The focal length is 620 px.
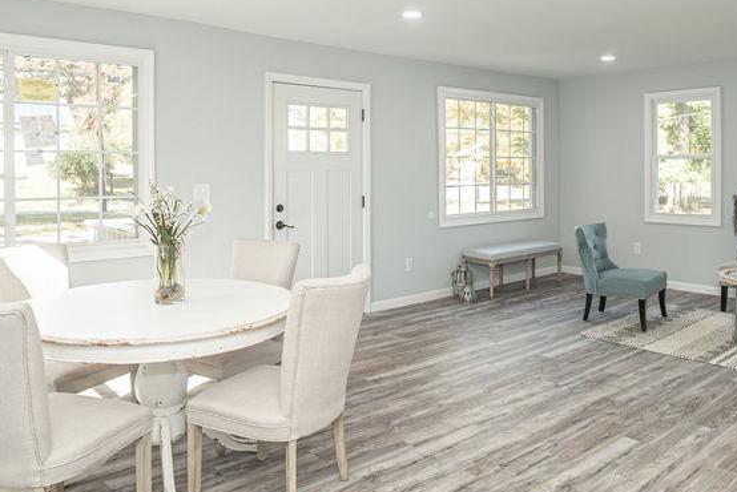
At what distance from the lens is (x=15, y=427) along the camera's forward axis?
7.18ft

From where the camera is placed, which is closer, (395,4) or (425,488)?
(425,488)

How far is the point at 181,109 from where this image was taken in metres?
4.85

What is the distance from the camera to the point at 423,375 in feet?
14.1

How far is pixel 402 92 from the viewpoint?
6.19 m

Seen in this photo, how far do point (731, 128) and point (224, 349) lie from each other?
237 inches

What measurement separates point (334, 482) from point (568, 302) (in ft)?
13.5

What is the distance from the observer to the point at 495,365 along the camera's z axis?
4.47 metres

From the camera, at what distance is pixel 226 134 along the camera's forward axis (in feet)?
16.7

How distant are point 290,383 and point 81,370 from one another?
1185 millimetres

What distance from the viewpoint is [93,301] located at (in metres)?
3.13

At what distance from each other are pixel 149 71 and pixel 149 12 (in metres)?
0.42

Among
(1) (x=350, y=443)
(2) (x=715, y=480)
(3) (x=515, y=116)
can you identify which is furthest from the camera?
(3) (x=515, y=116)

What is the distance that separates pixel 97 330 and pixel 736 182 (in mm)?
6294

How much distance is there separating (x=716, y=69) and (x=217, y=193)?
17.5 ft

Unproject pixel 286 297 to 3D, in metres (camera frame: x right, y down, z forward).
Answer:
(-0.39, 0.24, 3.16)

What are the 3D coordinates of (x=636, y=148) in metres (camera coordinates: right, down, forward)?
(3.21, -1.17, 7.03)

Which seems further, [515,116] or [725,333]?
[515,116]

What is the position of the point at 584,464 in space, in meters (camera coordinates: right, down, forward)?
(1.05, 1.04, 2.98)

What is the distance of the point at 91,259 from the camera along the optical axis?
4589 mm

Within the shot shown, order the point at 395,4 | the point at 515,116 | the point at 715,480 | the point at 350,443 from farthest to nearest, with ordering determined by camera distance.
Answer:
the point at 515,116 > the point at 395,4 > the point at 350,443 > the point at 715,480

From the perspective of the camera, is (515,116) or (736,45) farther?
(515,116)

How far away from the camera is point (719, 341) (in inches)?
191
